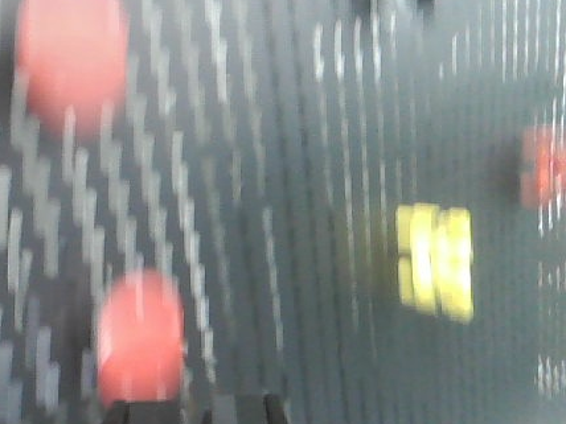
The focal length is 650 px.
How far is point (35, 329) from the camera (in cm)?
24.8
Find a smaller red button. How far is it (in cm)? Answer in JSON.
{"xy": [140, 334], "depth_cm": 24.3}
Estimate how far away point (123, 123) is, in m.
0.258
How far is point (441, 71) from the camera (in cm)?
39.0
